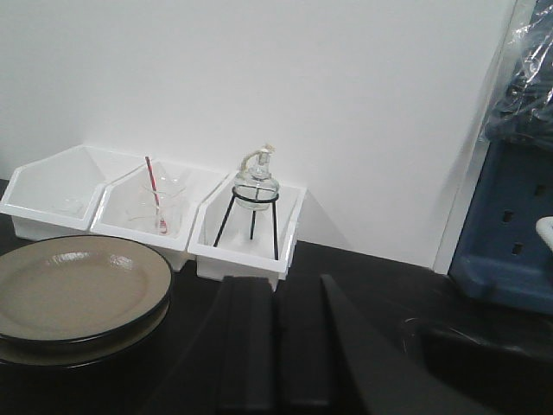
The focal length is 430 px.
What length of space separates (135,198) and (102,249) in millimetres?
163

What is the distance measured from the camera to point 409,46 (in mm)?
717

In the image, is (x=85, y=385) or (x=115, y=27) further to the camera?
(x=115, y=27)

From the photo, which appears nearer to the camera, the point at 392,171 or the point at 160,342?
the point at 160,342

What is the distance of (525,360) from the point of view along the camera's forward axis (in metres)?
0.630

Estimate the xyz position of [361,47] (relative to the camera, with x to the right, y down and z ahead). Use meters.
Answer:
(0.144, -0.256, 0.729)

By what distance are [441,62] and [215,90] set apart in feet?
1.306

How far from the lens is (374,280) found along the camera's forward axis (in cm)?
76.1

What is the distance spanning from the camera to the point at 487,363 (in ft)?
1.963

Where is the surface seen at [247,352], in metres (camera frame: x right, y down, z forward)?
(-0.006, 0.030, 0.082)

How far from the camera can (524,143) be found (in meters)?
0.653

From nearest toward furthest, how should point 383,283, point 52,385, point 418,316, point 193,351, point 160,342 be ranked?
point 193,351 → point 52,385 → point 160,342 → point 418,316 → point 383,283

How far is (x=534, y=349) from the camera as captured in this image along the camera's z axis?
64.4cm

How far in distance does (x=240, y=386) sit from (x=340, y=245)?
0.802m

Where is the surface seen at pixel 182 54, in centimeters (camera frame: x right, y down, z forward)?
(-17.3, -26.2, 78.2)

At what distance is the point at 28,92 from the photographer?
0.857m

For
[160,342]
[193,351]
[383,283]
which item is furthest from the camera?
[383,283]

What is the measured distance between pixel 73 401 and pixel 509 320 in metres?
0.639

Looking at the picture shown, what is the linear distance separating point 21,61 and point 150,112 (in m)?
0.275

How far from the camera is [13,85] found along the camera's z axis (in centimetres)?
85.7

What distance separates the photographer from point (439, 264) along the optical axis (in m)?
0.823

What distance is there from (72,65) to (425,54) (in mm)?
652

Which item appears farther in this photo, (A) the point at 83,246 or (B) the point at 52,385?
(A) the point at 83,246
